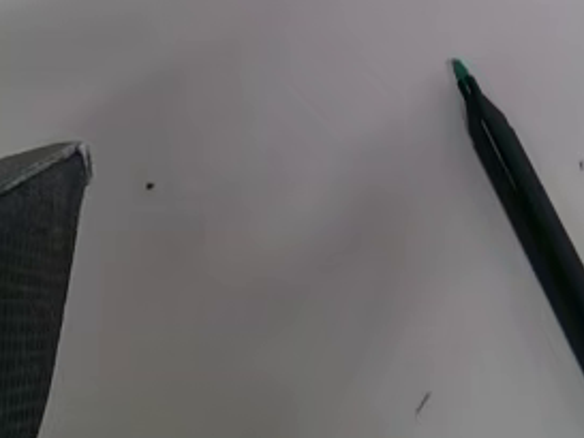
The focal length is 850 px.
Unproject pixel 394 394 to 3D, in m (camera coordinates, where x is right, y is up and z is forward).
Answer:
(0.020, -0.035, 0.175)

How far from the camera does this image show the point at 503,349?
183 millimetres

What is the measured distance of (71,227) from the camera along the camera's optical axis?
3.85 inches

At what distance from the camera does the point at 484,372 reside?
7.10 inches

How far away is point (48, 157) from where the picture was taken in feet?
0.301

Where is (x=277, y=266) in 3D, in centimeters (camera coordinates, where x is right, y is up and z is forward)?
(-0.3, -0.9, 17.5)

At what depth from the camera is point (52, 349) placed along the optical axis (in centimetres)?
9.2

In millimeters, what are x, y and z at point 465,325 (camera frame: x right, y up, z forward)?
(36, -22, 182)

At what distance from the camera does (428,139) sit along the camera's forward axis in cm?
19.3

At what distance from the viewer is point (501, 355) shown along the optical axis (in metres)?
0.182

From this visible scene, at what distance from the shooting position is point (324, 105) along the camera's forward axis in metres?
0.189

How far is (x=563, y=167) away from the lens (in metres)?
0.196
